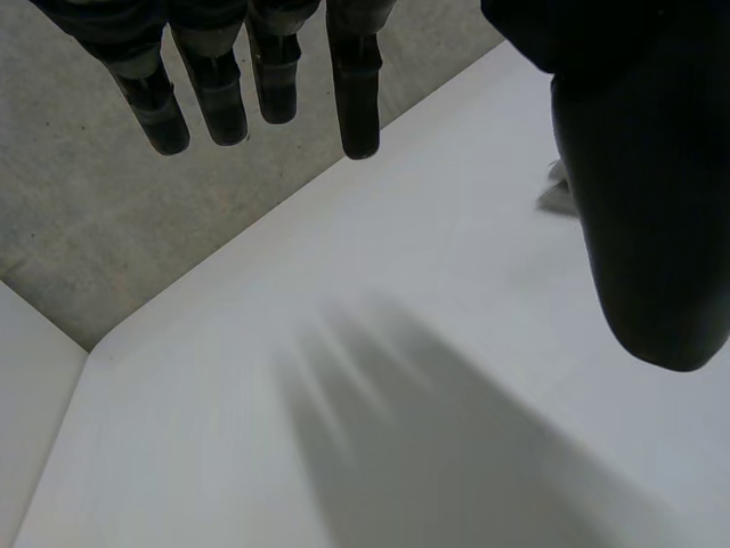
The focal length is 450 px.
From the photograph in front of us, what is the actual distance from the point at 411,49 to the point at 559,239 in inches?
20.30

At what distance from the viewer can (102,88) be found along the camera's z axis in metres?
0.540

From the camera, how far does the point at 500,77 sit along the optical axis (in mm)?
567

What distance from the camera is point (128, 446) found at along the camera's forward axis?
34.2cm

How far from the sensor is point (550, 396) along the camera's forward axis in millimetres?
186

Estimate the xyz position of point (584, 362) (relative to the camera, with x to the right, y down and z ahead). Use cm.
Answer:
(9.3, 3.6, 19.0)

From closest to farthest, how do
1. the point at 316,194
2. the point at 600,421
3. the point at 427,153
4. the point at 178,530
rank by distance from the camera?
the point at 600,421 < the point at 178,530 < the point at 427,153 < the point at 316,194

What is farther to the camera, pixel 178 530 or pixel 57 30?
pixel 57 30

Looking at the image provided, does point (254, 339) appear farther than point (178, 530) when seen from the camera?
Yes

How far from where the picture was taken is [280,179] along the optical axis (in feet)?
2.137

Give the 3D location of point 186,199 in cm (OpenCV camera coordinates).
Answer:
(-24.7, -10.8, 61.4)

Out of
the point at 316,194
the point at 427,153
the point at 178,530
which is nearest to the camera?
the point at 178,530

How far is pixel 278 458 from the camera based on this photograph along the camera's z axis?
0.796 feet

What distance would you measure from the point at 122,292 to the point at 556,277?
1.915 feet

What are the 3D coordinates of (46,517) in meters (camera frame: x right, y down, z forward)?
(-0.236, 0.177, 0.327)

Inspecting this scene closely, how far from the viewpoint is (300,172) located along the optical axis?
2.163 ft

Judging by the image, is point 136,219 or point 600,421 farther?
point 136,219

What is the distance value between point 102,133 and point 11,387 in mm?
312

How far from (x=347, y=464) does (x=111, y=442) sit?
25.3 centimetres

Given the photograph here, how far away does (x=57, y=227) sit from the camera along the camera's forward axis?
0.567 m

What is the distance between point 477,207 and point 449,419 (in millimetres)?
187

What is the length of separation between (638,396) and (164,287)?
61.1 cm

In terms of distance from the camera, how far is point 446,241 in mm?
327
